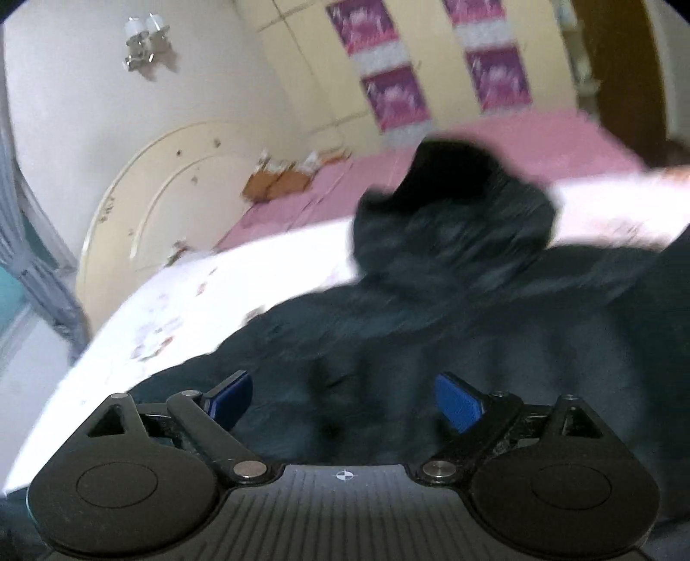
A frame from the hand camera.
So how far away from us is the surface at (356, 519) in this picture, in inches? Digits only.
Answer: 1.9
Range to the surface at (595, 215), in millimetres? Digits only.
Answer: 322
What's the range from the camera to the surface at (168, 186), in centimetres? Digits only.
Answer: 121.3
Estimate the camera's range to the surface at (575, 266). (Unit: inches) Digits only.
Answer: 10.2
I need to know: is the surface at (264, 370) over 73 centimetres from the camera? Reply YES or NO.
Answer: NO
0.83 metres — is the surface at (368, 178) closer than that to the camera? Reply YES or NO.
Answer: NO
